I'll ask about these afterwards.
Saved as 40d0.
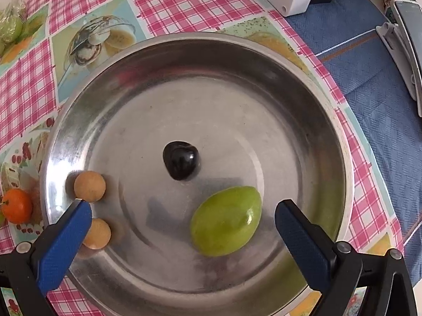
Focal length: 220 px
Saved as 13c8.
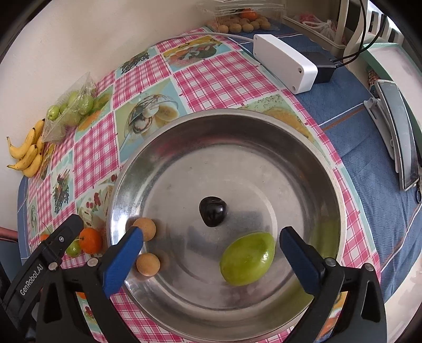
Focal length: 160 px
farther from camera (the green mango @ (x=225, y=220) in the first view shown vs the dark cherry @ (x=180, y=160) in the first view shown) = the dark cherry
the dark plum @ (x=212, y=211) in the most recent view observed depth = 13.7 centimetres
